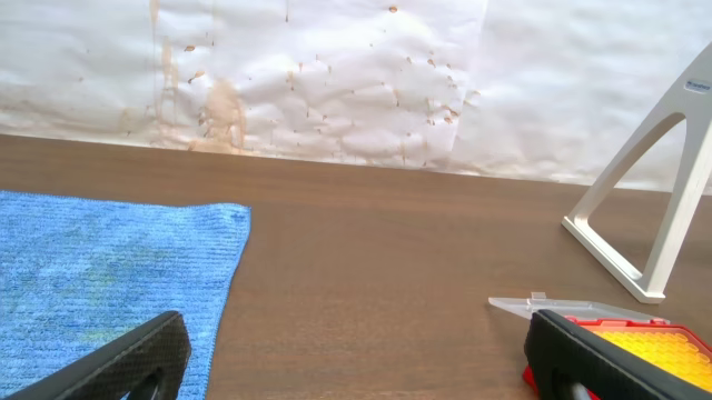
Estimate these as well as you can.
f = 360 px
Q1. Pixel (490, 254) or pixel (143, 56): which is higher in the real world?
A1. pixel (143, 56)

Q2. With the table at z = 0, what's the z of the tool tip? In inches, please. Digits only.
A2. 6.8

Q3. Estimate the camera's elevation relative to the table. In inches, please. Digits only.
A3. 9.9

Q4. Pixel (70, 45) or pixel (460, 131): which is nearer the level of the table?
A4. pixel (460, 131)

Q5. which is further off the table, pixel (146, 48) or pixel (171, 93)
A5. pixel (146, 48)

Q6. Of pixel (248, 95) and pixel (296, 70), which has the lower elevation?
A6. pixel (248, 95)

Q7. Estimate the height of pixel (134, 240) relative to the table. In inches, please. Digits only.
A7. 0.0

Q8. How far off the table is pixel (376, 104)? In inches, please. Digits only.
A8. 4.2

